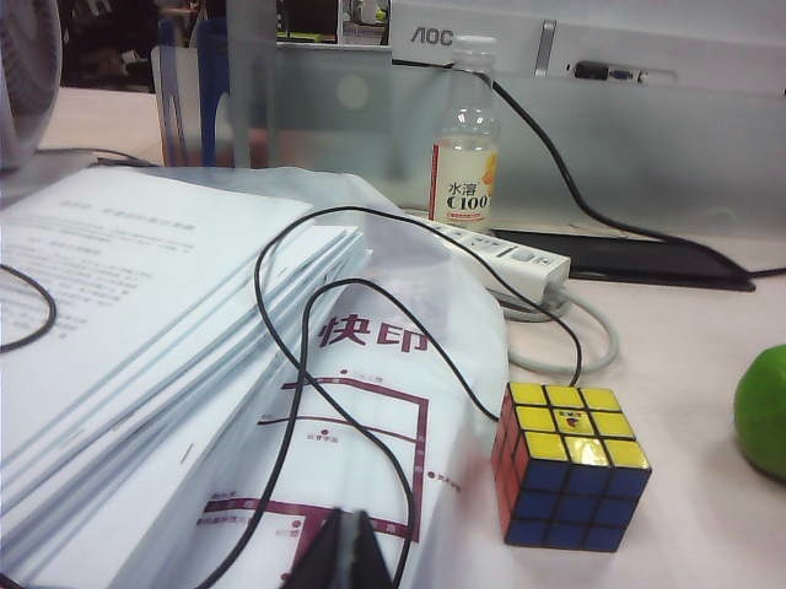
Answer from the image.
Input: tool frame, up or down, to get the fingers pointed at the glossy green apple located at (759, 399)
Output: down
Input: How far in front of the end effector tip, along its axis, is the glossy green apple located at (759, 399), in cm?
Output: 18.9
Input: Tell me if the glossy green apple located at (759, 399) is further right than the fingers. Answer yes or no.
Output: yes
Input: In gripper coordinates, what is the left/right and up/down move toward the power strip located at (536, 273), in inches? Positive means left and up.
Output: [-4.5, -4.9]
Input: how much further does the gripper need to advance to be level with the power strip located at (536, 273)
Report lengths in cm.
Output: 34.3
